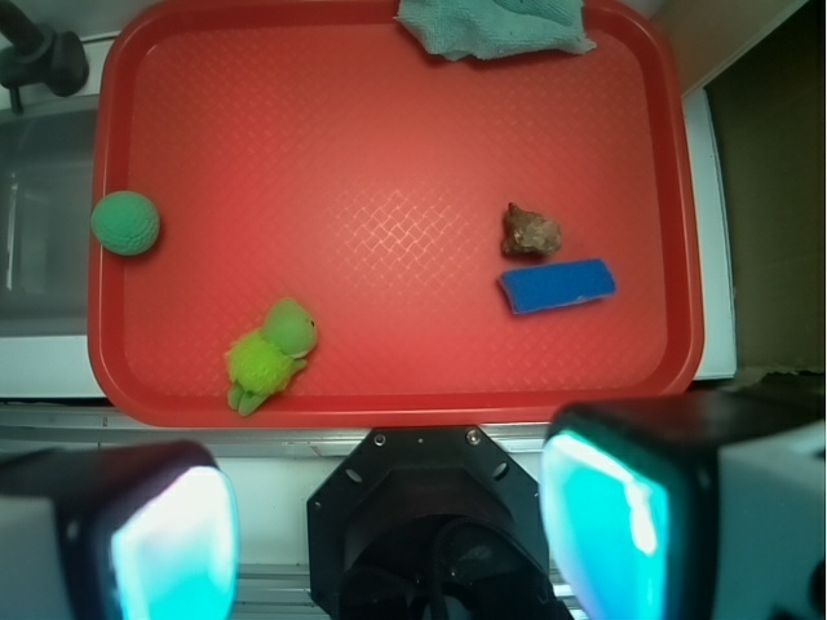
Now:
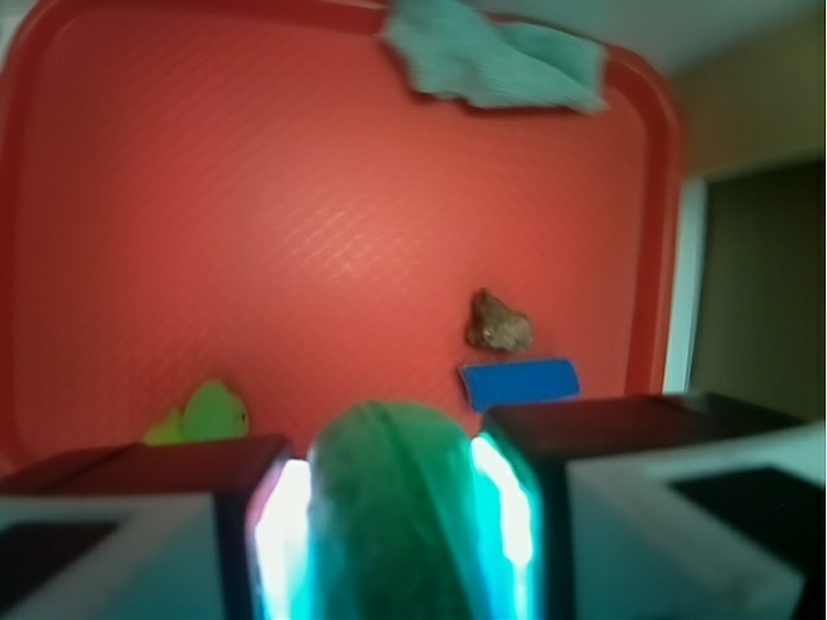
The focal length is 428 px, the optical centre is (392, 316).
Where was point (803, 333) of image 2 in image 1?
[818, 196]
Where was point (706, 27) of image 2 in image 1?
out of view
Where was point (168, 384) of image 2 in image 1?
[250, 311]
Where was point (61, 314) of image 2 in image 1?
[162, 262]
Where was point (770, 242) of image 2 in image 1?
[770, 127]
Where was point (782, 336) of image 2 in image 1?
[802, 206]
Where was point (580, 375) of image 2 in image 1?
[616, 276]
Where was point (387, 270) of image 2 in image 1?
[423, 199]
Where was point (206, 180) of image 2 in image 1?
[271, 145]
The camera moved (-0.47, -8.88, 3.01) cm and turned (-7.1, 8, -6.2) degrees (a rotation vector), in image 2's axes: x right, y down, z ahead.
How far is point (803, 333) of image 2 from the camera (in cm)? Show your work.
In image 1: (818, 196)
Lens distortion: too large to triangulate
Estimated depth ~ 23.0 cm
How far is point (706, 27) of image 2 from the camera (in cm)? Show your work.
In image 1: out of view, so can't triangulate
Estimated depth ~ 22.6 cm
